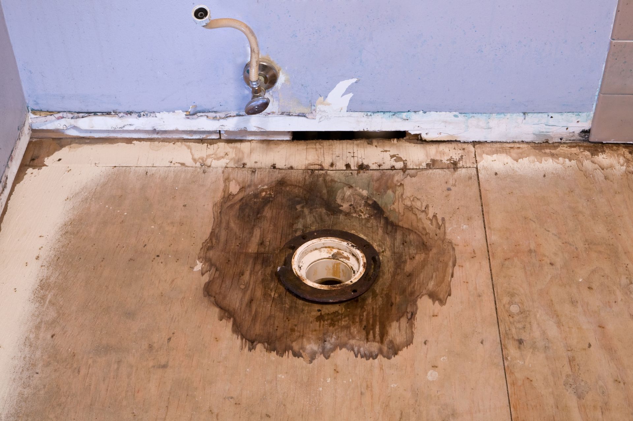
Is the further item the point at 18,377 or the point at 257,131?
the point at 257,131

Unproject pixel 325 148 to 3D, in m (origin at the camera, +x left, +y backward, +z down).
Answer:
(-0.02, -1.38, -0.15)

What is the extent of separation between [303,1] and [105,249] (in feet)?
2.19

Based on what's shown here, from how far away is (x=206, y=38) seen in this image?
1.24m

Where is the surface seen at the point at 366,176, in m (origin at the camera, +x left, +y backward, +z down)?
(-0.12, -1.32, -0.08)

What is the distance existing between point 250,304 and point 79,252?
387mm

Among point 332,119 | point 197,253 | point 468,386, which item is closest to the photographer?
point 468,386

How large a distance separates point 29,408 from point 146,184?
1.77 feet

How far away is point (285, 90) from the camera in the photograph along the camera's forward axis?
132cm

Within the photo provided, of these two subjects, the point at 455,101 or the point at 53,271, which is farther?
the point at 455,101

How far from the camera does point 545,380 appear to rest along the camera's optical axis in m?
0.97

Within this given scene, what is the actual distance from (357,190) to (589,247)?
0.50m

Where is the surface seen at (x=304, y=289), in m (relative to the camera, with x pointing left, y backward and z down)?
(0.02, -1.09, 0.15)

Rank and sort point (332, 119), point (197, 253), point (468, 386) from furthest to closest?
point (332, 119), point (197, 253), point (468, 386)

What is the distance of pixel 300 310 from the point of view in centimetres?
107

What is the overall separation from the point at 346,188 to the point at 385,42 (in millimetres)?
337

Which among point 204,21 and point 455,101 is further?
point 455,101

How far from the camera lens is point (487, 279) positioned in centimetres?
111

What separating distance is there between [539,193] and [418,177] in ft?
0.89

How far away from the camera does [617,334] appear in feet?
3.35

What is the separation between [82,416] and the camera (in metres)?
0.92

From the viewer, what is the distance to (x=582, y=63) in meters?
1.26

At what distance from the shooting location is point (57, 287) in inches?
43.4
